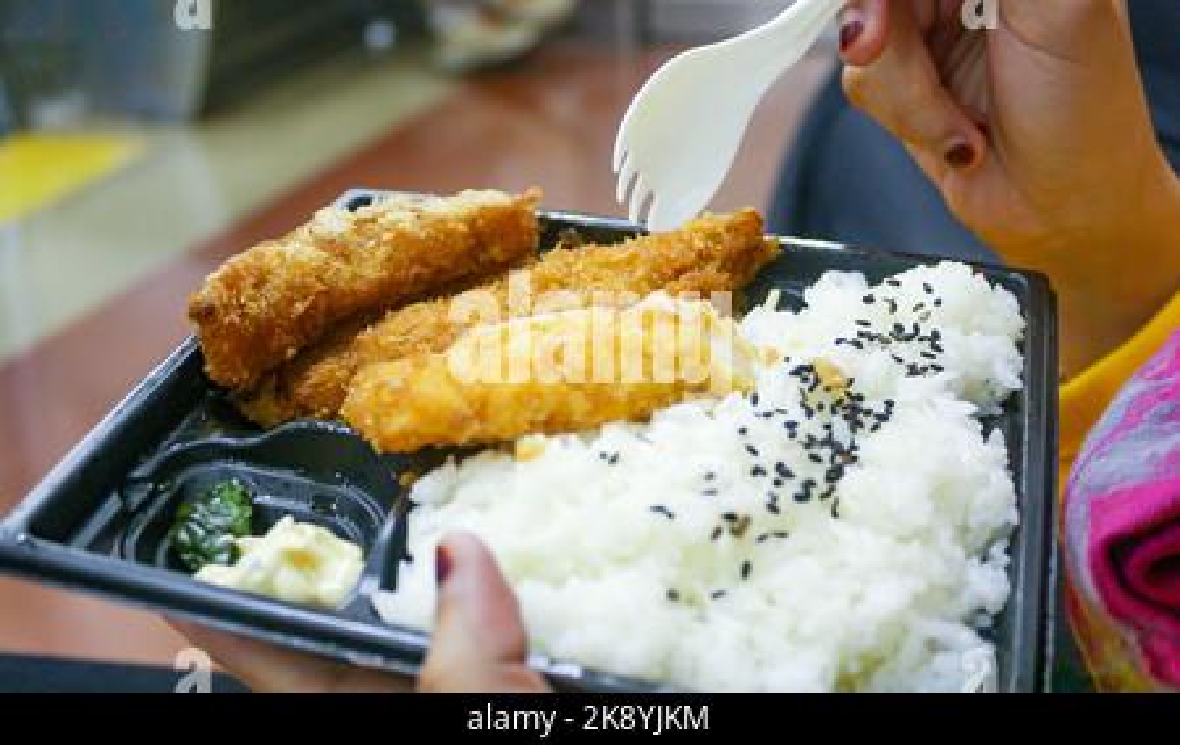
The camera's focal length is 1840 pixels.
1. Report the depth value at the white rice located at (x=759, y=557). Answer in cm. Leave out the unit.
37.2
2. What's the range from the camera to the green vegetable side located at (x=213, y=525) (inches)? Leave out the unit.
15.2
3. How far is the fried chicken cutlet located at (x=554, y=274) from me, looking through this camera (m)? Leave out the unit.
0.450
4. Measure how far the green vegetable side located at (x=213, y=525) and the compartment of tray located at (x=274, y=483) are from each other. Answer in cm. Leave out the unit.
2.5
